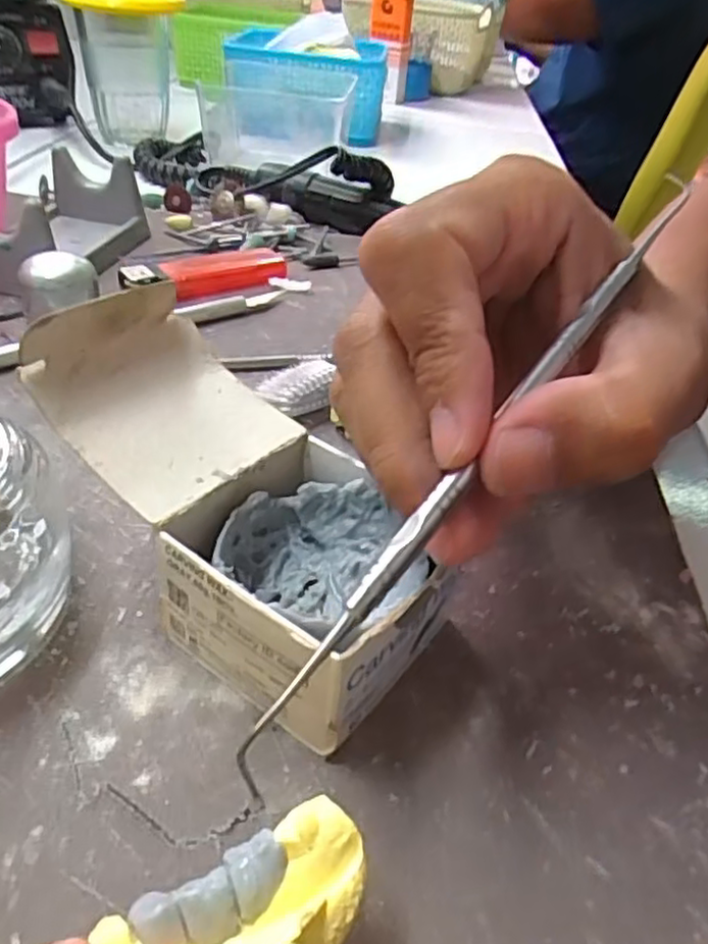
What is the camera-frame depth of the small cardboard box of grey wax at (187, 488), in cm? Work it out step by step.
Edges: (29, 325), (400, 678)
True size across the line of sight ~ 12.5 cm
Size in pixels = sqrt((400 - 29)**2 + (678 - 325)**2) = 512 px
Focal length ~ 710 px
Depth = focal length * true size / size in pixels = 710 * 12.5 / 512 = 17.3 cm
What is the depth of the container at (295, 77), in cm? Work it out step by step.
Edges: (224, 74), (383, 94)
True size across the line of sight ~ 13.6 cm
Size in pixels = sqrt((383 - 224)**2 + (94 - 74)**2) = 160 px
Depth = focal length * true size / size in pixels = 710 * 13.6 / 160 = 60.4 cm
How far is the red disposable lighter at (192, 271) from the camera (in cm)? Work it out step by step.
Edges: (121, 287), (286, 261)
True size across the line of sight ~ 8.0 cm
Size in pixels = sqrt((286 - 121)**2 + (287 - 261)**2) = 167 px
Depth = focal length * true size / size in pixels = 710 * 8.0 / 167 = 34.0 cm
